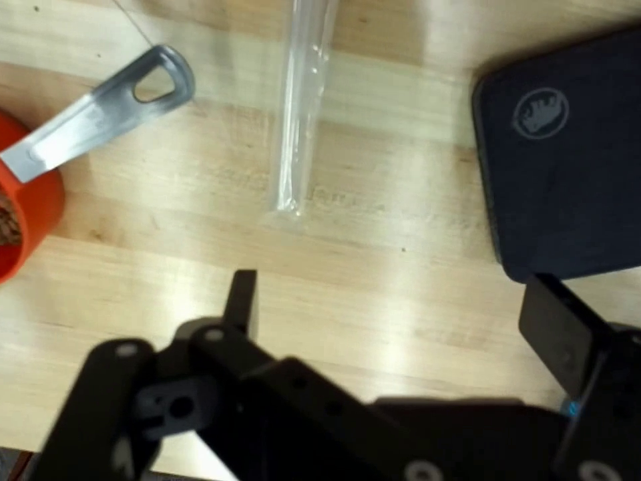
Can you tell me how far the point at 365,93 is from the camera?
0.19 m

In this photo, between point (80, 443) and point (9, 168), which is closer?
point (80, 443)

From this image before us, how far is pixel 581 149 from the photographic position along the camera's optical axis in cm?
18.5

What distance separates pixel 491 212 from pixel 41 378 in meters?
0.27

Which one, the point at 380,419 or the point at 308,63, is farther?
the point at 308,63

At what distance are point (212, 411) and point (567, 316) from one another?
9.8cm

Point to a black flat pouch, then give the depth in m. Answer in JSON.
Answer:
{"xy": [602, 147], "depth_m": 0.185}

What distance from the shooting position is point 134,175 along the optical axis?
211 millimetres

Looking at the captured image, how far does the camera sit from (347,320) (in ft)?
0.82

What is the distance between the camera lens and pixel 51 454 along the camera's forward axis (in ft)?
0.26

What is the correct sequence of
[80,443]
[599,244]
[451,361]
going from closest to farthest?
[80,443] < [599,244] < [451,361]

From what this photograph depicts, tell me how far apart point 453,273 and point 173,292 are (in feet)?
0.45

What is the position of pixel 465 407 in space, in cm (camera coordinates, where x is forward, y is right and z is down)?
(9.7, 2.8, 3.3)

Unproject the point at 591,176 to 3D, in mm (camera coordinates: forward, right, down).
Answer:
(190, 103, -25)

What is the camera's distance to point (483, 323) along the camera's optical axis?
24.9 centimetres

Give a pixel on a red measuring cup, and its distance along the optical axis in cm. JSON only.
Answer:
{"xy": [35, 221], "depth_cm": 18.9}

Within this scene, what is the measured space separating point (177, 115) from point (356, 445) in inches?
6.28

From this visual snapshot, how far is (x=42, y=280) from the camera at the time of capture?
24.3 cm

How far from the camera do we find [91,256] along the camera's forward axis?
0.23 m
